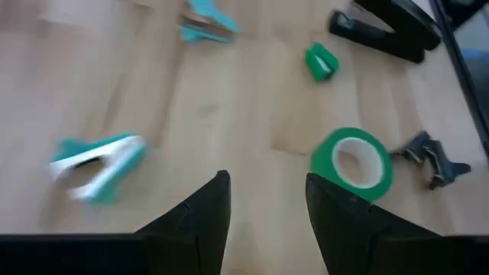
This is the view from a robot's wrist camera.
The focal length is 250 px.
Would turning the camera to the left make the stapler at pixel (380, 33) drift toward the edge of the frame?
A) no
B) yes
Answer:
B
Reading the image from its top edge downward, does the stapler at pixel (380, 33) come before the roll at pixel (353, 162)?
A) yes
B) no
Answer:
A
